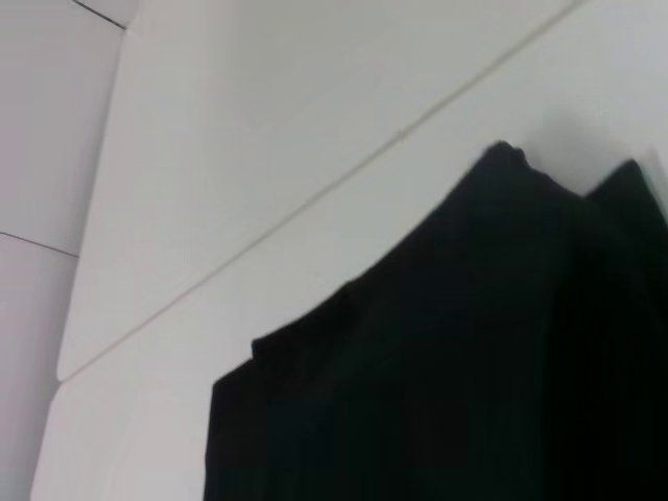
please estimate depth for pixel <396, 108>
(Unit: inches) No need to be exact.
14
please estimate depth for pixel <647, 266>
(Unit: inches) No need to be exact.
8
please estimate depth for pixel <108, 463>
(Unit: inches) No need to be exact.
21
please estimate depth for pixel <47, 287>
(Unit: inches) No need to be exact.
33
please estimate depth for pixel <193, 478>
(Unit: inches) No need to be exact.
16
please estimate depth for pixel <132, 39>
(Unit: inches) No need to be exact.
38
